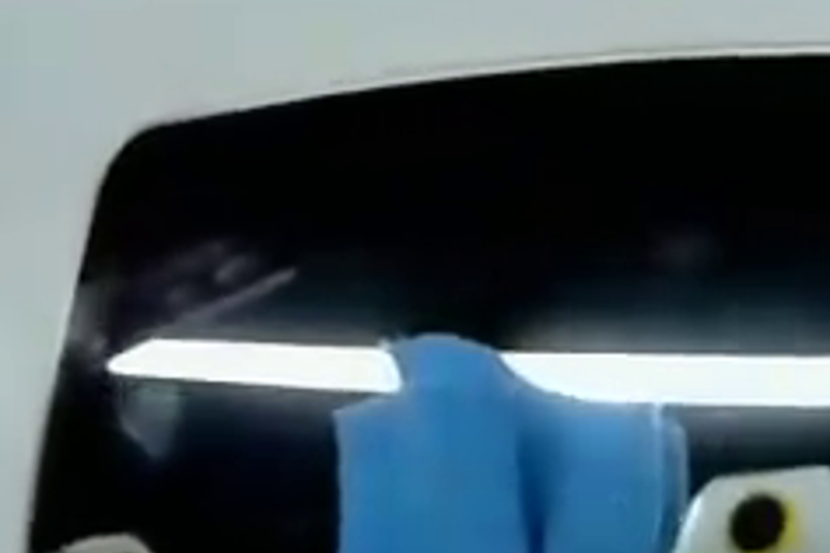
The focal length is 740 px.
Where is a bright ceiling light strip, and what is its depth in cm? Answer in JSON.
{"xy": [607, 376], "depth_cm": 13.5}
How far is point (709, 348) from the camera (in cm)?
12.9
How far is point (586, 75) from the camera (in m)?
0.156
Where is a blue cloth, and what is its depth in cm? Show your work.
Position in the image: (509, 509)
Edge pixels: (342, 496), (677, 521)
Apparent size = sqrt((677 - 342)^2 + (521 - 496)^2) = 336 px
Real size ≈ 5.4 cm
Depth = focal length * real size / apparent size = 740 * 5.4 / 336 = 11.9 cm
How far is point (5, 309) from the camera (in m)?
0.234
